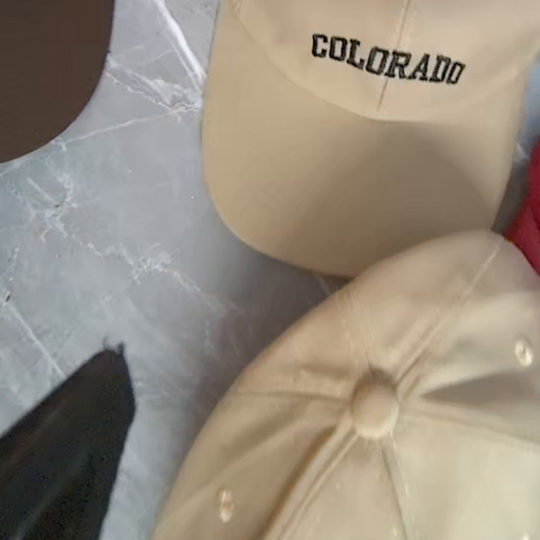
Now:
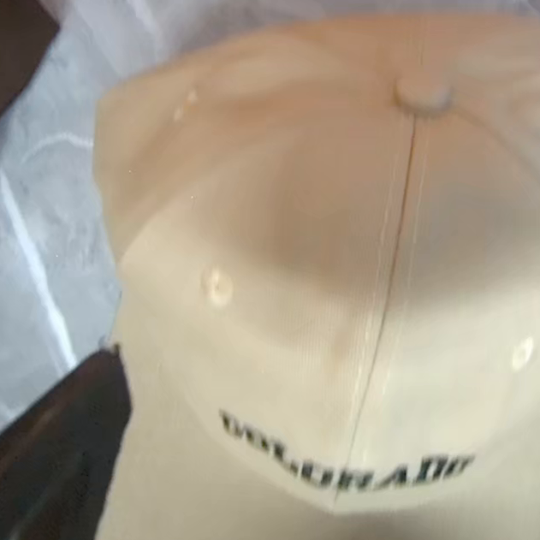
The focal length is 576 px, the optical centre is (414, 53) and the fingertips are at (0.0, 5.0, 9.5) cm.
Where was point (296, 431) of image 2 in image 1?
[368, 25]
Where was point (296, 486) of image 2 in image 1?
[356, 98]
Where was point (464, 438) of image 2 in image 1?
[462, 44]
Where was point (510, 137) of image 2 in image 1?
out of view
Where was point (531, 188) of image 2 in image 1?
out of view
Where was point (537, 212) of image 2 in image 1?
out of view
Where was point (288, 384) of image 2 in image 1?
out of view
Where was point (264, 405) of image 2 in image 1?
[348, 13]
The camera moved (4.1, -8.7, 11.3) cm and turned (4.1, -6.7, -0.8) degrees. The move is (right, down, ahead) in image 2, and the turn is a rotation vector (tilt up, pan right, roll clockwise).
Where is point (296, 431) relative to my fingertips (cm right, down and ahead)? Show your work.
Same point in image 1: (368, 25)
Lens distortion: small
With the camera's turn undone = (368, 25) rotated by (-4.1, 6.7, 0.8) degrees = (436, 66)
Shift in y = 66 − 431 = -365 px
Pixels from centre = 66 − 53 = 13 px
Depth = (focal length × move down − pixels from centre × move ahead) ÷ shift = (576 × (-8.7) − 13 × 11.3) ÷ (-365) = (-5011.2 − 146.9) ÷ (-365) = -5158.1 ÷ (-365) = 14.1 cm
Right of the camera ≈ -2.9 cm
Down from the camera ≈ 8.7 cm
Offset = (right, down, depth) − fingertips = (-2.9, 8.7, 14.1) − (0.0, 5.0, 9.5) = (-2.9, 3.7, 4.6) cm
Between the fingers? no
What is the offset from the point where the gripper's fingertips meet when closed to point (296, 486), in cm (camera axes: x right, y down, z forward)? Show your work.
Same point in image 1: (356, 98)
Lens distortion: small
With the camera's turn undone = (356, 98) rotated by (-4.1, 6.7, 0.8) degrees = (422, 139)
Shift in y = 139 − 486 = -347 px
Pixels from centre = 139 − 53 = 86 px
Depth = (focal length × move down − pixels from centre × move ahead) ÷ shift = (576 × (-8.7) − 86 × 11.3) ÷ (-347) = (-5011.2 − 971.8) ÷ (-347) = -5983 ÷ (-347) = 17.2 cm
Right of the camera ≈ -3.5 cm
Down from the camera ≈ 12.1 cm
Offset = (right, down, depth) − fingertips = (-3.5, 12.1, 17.2) − (0.0, 5.0, 9.5) = (-3.5, 7.1, 7.7) cm
Between the fingers? no
